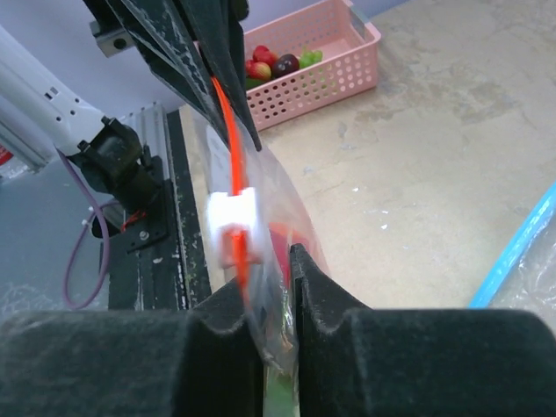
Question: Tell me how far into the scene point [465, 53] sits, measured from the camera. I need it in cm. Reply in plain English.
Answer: Close to 56.1 cm.

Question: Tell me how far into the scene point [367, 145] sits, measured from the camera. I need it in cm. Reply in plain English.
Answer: Close to 50.7 cm.

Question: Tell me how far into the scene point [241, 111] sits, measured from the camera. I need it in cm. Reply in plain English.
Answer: Close to 14.2 cm.

